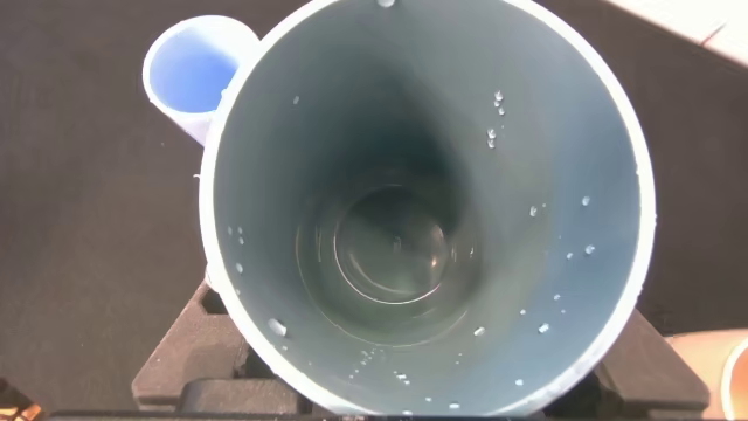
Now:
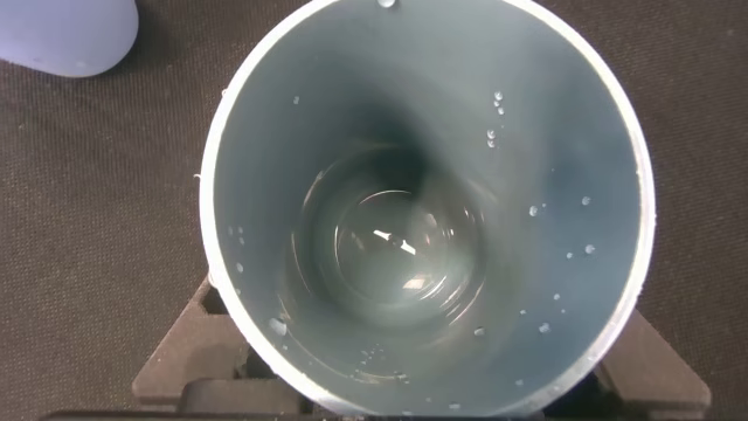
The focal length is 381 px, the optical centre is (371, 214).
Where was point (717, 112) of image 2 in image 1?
hidden
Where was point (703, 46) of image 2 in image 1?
hidden
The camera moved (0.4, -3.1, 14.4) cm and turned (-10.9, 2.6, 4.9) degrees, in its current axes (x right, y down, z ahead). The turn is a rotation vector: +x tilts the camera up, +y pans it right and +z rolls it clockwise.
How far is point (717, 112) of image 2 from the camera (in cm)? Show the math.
Same point in image 1: hidden, so can't triangulate
Estimated depth ≈ 17.6 cm
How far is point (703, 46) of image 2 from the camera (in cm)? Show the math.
Same point in image 1: hidden, so can't triangulate
Estimated depth ≈ 17.9 cm
